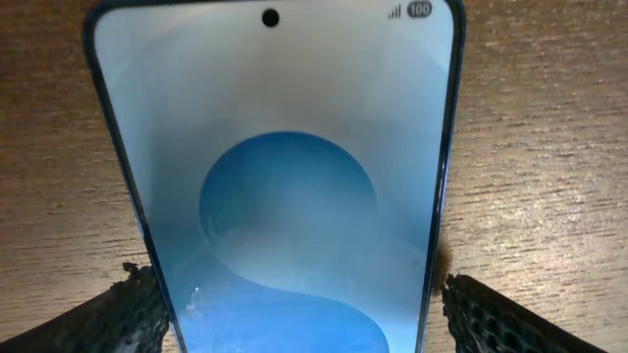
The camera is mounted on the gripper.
Prompt: what is distance of the spot at [250, 132] to the camera
A) 4.5 centimeters
B) 7.1 centimeters
C) 2.8 centimeters
Response: B

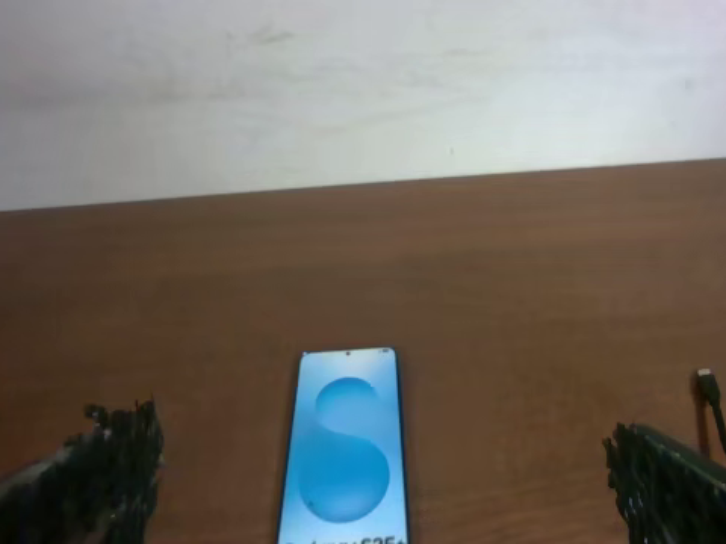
Prompt: what is distance of the spot at [484, 182] to the camera
A) 98.4 centimeters
B) 57.5 centimeters
C) 33.6 centimeters
D) 19.6 centimeters
Response: B

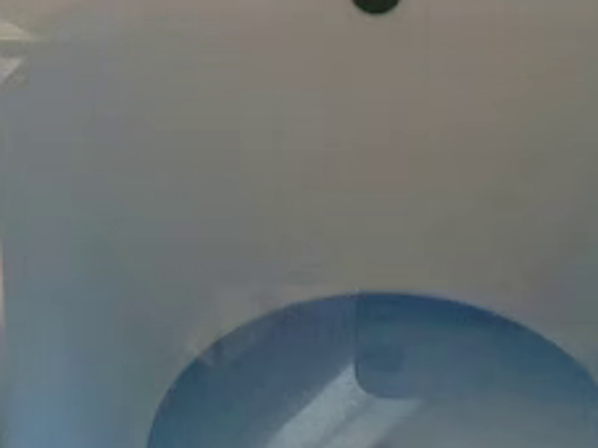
Prompt: what is distance of the spot at [412, 138] to the camera
A) 6.1 centimeters
B) 3.1 centimeters
Response: A

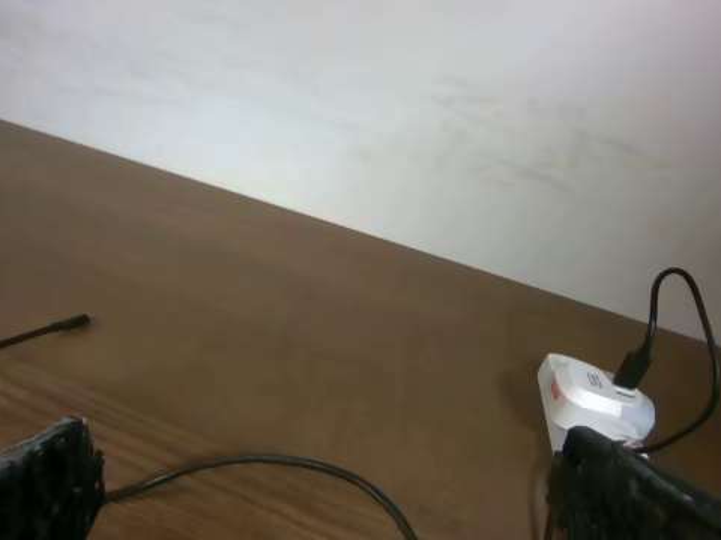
Prompt: what is distance of the spot at [672, 317] to the camera
A) 28.9 centimeters
B) 61.6 centimeters
Response: B

